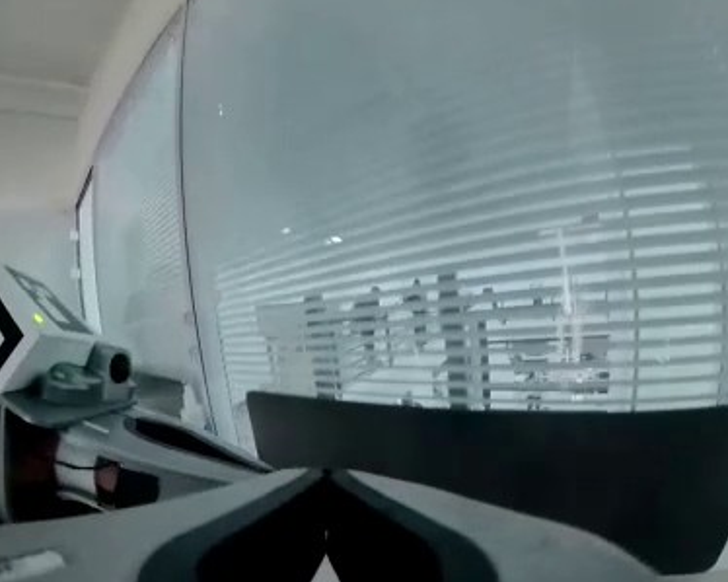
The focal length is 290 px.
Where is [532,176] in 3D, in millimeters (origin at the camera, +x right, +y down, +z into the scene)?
(195, -134, 315)

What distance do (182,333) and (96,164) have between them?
152.8cm

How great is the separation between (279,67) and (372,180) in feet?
1.11

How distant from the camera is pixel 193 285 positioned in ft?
2.32

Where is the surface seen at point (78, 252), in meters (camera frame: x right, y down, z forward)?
(-2.304, -0.375, 1.774)

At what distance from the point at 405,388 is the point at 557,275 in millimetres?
246

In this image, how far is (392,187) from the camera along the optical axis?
406 millimetres

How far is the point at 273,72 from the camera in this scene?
1.663ft

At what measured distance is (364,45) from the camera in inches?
15.87

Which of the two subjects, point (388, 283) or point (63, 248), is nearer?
point (388, 283)

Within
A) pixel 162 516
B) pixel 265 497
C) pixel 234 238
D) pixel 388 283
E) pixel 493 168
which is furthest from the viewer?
pixel 234 238

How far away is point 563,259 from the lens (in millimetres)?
306

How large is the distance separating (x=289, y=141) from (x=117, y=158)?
1.21 m

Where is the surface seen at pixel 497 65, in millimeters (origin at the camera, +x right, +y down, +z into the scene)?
(172, -284, 315)

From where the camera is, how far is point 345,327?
18.27 inches

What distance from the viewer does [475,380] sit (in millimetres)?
361

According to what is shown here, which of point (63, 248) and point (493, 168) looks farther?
point (63, 248)

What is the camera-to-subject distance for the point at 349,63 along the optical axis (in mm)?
420

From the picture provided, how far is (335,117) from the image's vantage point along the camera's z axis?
44.4 centimetres

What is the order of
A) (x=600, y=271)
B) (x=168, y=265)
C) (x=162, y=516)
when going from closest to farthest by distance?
(x=162, y=516) < (x=600, y=271) < (x=168, y=265)

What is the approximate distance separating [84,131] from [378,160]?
2.18 meters

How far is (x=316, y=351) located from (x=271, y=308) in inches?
5.15

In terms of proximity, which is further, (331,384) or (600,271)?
(331,384)
